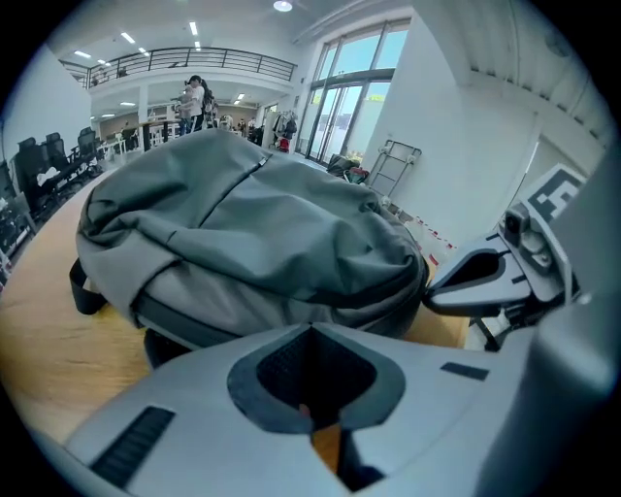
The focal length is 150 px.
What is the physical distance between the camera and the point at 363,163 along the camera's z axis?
8.214 ft

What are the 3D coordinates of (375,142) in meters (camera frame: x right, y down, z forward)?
(1.217, -2.006, 2.203)

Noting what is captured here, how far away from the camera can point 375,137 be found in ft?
7.072

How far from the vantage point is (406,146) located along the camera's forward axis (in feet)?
5.771

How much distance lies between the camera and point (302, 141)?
456.7 cm

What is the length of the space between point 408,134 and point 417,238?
5.523 feet

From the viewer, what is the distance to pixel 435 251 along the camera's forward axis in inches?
63.47

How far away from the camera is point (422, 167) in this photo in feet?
5.481

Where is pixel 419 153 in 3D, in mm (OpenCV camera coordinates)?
(1642, -1440, 1628)

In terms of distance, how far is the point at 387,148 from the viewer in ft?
6.497

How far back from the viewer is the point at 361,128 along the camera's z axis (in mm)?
2703

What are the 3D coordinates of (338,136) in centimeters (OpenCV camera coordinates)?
(77.5, -305.5, 328.5)

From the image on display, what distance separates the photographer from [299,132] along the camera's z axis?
14.982 feet
